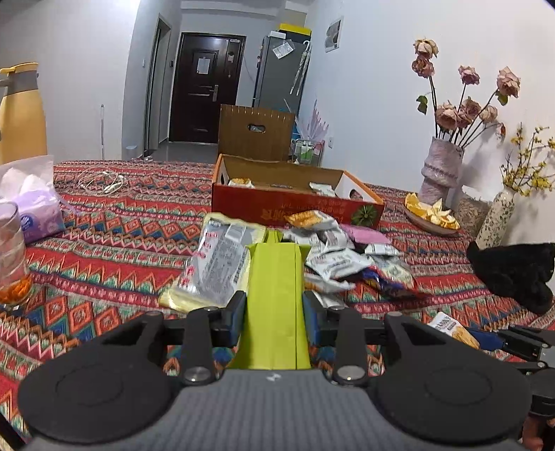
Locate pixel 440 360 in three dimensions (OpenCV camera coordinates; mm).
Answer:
(46, 37, 56)

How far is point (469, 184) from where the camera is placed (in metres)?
0.741

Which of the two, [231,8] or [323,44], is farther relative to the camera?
[231,8]

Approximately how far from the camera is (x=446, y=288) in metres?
0.379

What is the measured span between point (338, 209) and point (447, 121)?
45.4cm

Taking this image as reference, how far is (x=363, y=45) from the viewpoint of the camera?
4.879 feet

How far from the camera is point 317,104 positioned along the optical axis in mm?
2409

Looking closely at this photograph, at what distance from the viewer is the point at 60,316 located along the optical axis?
202 millimetres

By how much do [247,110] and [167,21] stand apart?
10.350ft

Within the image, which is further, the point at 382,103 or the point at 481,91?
the point at 382,103

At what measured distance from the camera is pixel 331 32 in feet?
6.512

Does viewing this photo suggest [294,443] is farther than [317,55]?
No

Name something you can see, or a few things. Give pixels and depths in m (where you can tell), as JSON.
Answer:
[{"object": "patterned tablecloth", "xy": [111, 222], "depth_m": 0.388}, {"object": "glass", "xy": [9, 254]}, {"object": "long lime-green snack pack", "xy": [275, 297], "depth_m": 0.140}]

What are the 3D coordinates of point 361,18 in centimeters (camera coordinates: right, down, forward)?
(63.7, -156.6, 145.5)

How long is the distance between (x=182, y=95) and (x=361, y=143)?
386.6 cm

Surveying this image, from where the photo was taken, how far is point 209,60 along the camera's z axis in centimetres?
394.3

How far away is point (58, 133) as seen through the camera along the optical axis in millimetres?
2105

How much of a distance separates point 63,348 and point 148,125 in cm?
393.2
